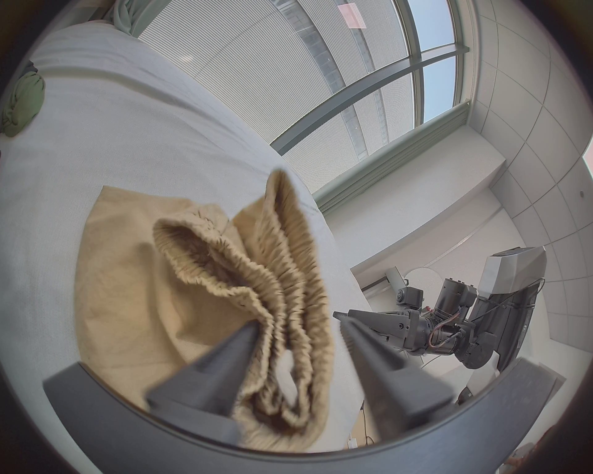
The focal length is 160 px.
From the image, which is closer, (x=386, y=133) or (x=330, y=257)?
(x=330, y=257)

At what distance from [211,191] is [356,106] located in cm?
146.1

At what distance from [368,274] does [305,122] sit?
2.09m

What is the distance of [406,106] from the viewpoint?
3.828 feet

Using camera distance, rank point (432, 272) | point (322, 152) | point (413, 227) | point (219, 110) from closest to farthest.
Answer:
point (219, 110) → point (322, 152) → point (413, 227) → point (432, 272)

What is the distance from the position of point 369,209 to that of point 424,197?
0.70 m

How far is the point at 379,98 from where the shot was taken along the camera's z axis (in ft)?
3.40

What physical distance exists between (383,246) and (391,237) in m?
0.13

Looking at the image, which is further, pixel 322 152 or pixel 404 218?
pixel 404 218

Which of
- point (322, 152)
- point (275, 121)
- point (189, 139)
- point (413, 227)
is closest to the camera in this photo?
point (189, 139)

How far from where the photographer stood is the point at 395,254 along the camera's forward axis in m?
2.07

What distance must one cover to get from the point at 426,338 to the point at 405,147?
2016 mm

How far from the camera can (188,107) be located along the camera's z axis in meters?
0.34

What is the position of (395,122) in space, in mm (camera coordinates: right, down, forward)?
(1056, -1228, 1308)

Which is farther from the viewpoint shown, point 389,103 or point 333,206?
point 333,206

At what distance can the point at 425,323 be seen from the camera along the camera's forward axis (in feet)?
0.57

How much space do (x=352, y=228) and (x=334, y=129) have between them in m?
1.12

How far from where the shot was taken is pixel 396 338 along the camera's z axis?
15.0 centimetres

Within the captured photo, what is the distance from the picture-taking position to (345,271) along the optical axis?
32.10 inches

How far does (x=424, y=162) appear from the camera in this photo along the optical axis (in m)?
1.57

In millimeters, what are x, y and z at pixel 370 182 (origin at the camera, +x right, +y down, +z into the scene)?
(886, -661, 1750)

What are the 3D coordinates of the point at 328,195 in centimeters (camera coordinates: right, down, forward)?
(35.3, -46.3, 172.5)

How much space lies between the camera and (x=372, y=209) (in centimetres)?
180.4
